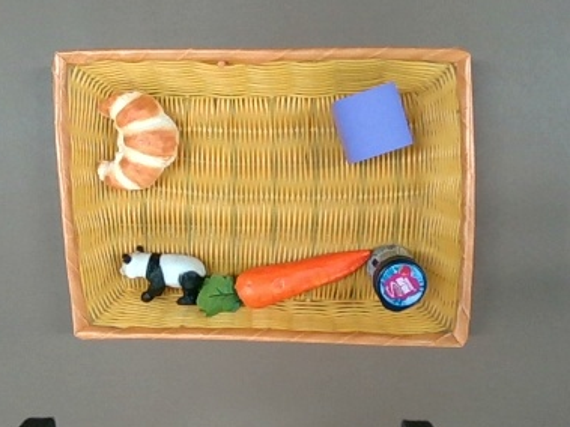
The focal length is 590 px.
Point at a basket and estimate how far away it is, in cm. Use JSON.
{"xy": [262, 190], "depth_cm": 61.8}
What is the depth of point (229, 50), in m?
0.55
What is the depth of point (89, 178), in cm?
59.8
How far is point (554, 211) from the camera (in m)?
0.61
